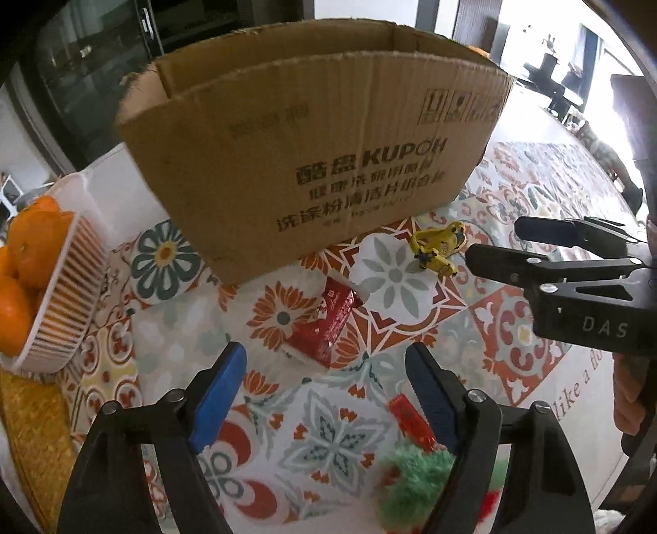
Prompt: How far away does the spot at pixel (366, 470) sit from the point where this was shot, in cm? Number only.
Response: 13.6

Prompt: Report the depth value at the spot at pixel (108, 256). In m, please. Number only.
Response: 0.208

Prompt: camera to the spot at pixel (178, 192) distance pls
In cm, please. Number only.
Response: 9.4

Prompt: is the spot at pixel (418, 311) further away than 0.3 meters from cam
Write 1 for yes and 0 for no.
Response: 0

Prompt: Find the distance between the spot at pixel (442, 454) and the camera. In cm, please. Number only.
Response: 11.7

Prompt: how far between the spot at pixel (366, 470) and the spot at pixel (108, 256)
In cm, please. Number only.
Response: 32.6

